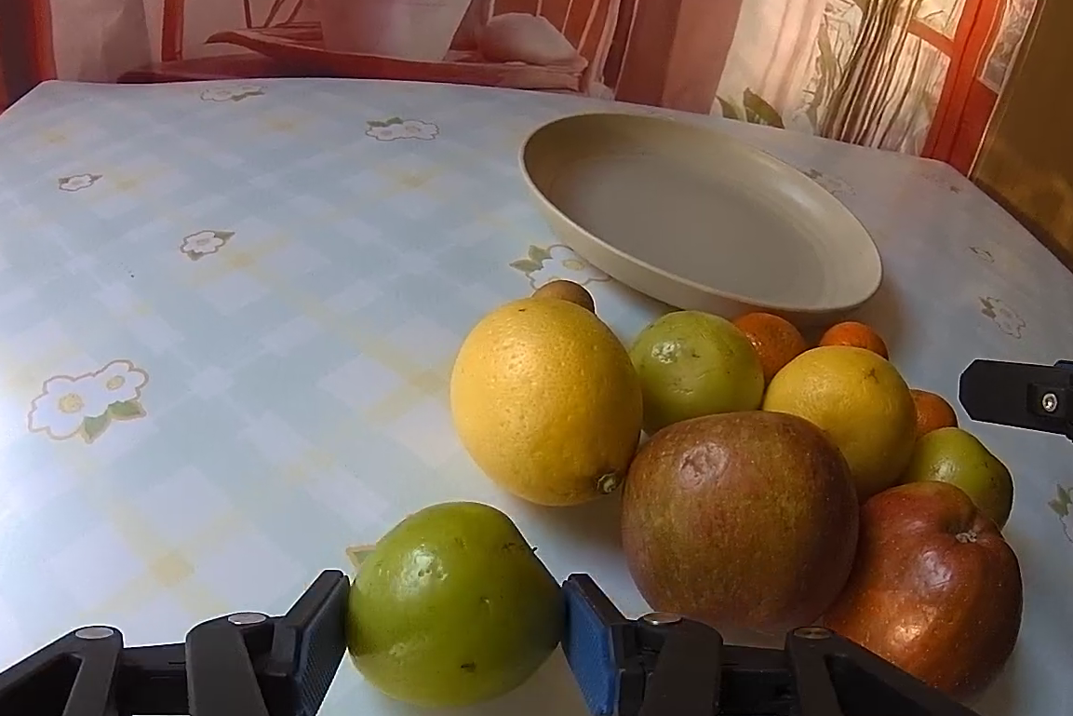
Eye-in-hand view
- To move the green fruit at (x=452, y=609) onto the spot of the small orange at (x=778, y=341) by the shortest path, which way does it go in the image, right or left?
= right
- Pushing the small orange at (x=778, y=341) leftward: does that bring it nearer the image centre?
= yes
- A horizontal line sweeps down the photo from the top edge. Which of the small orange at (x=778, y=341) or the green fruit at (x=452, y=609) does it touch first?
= the small orange
